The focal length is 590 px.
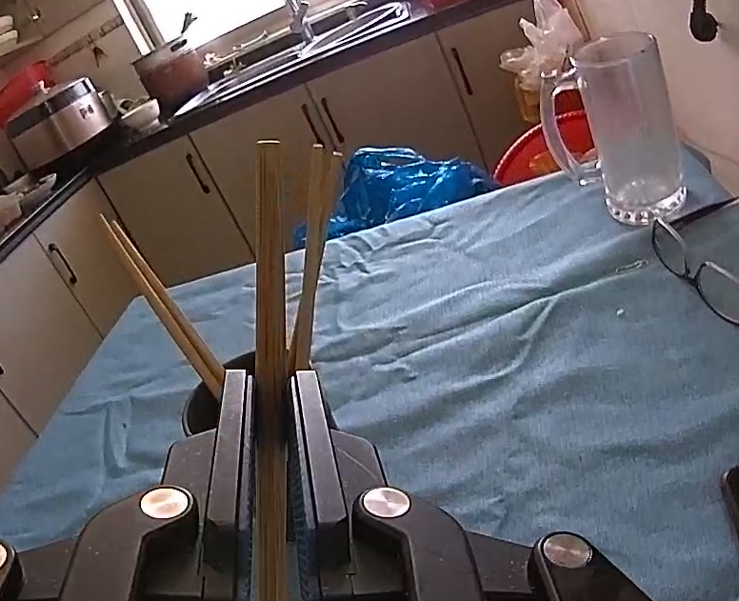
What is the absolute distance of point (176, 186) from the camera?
1.627 meters

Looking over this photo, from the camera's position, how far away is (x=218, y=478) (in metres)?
0.087

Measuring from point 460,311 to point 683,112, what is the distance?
1.944ft

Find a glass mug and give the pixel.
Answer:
(629, 130)

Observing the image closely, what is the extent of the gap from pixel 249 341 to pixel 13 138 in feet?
4.862

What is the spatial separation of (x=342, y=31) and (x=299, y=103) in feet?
1.081

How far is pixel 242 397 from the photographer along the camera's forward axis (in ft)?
0.363

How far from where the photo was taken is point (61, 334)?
4.448ft

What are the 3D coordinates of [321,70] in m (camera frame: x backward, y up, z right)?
(-1.421, 0.590, -0.112)

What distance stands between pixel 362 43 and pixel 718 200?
1130 millimetres

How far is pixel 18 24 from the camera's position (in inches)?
70.01

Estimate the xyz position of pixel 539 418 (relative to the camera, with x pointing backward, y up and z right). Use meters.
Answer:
(-0.365, -0.077, 0.112)

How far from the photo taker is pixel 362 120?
149.0cm

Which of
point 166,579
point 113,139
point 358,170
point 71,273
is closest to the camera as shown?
point 166,579

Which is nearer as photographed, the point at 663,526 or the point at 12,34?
the point at 663,526

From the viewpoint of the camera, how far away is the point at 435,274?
54.7 centimetres

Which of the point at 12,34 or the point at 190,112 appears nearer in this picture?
the point at 190,112

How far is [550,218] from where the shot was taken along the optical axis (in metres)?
0.547
